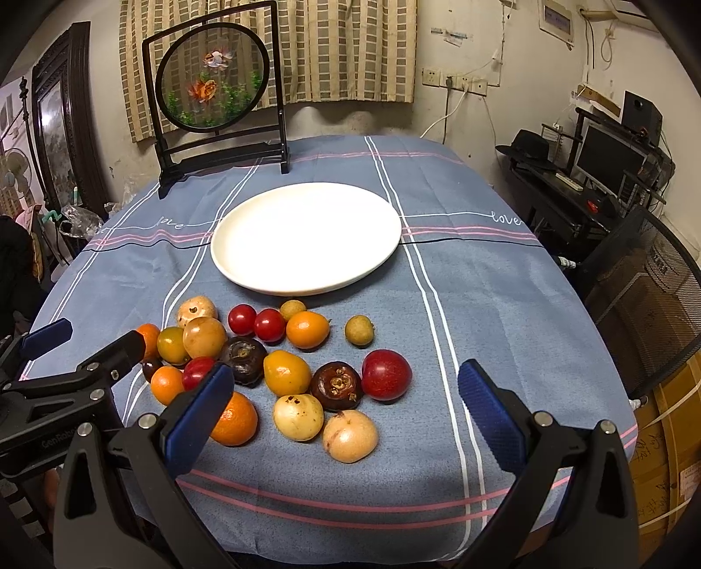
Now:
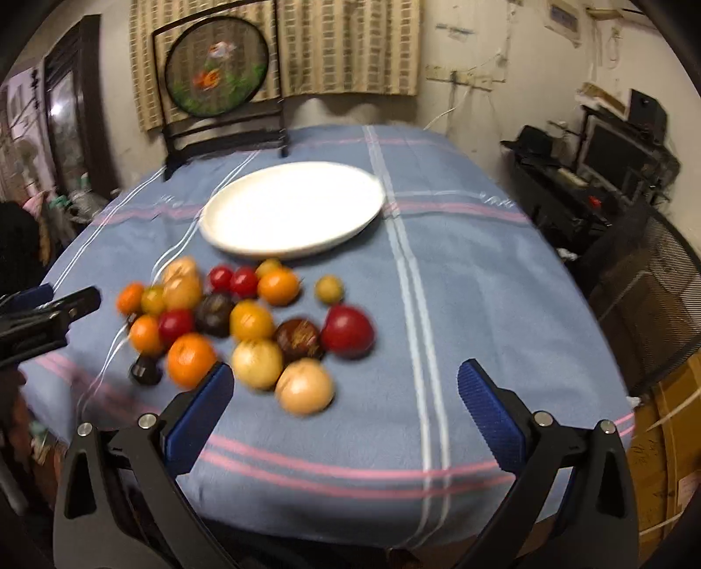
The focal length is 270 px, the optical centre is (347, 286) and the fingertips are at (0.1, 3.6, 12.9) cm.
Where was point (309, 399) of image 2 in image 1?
[358, 448]
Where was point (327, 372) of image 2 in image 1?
[370, 419]
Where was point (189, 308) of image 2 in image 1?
[213, 355]
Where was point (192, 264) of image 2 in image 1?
[208, 303]
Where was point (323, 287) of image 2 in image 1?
[354, 329]
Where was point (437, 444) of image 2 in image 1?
[474, 473]
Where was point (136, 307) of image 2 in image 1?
[152, 351]
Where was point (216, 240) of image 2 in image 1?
[230, 275]
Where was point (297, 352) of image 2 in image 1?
[336, 399]
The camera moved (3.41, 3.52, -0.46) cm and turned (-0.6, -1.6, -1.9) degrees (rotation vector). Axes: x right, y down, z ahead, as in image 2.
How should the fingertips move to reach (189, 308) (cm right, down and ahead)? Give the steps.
Match in image 1: (213, 355)
Lens distortion: too large to triangulate
Estimated depth ≈ 22.9 cm
Right of the camera ≈ -15.3 cm
Down from the camera ≈ 2.2 cm
Offset = (right, down, depth) - fingertips = (-15.3, 2.2, 22.9) - (0.1, 3.6, 12.9) = (-15.4, -1.4, 10.0) cm
Between the fingers? no
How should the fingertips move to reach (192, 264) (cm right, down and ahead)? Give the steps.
Match in image 1: (208, 303)
Lens distortion: too large to triangulate
Estimated depth ≈ 26.8 cm
Right of the camera ≈ -17.5 cm
Down from the camera ≈ -2.5 cm
Offset = (right, down, depth) - fingertips = (-17.5, -2.5, 26.8) - (0.1, 3.6, 12.9) = (-17.6, -6.1, 13.9) cm
Between the fingers? no
